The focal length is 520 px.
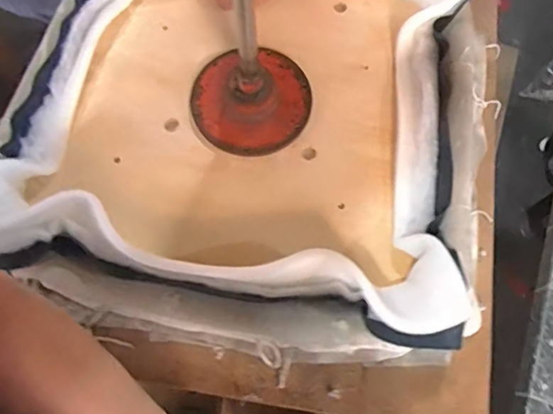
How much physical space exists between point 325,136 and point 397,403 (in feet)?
1.027

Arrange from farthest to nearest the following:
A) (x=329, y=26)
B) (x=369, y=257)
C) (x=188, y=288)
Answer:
(x=329, y=26), (x=369, y=257), (x=188, y=288)

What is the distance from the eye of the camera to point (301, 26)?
66.0 centimetres

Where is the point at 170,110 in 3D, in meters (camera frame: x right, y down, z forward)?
(-0.131, -0.121, 0.646)

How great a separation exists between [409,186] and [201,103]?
0.268 metres

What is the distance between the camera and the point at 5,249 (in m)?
0.540

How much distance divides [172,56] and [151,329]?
33.5 centimetres

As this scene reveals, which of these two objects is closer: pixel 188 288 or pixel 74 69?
pixel 188 288

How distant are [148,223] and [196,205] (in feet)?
0.184

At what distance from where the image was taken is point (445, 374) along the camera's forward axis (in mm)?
599

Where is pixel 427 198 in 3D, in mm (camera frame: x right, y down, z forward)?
(175, -11, 599)

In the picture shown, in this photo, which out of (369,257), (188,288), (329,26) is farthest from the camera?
(329,26)

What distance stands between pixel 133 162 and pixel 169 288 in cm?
16.5

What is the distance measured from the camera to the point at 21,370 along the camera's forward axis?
0.335m

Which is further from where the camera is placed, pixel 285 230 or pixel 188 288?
pixel 285 230

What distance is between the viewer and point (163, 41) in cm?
67.2

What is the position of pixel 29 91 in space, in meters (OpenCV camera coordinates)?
(-0.288, -0.136, 0.618)

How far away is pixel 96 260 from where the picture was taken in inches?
21.80

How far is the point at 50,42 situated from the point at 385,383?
21.99 inches

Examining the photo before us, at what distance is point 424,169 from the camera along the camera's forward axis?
61.0cm

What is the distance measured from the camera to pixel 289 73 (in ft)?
2.109

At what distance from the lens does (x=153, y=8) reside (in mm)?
681
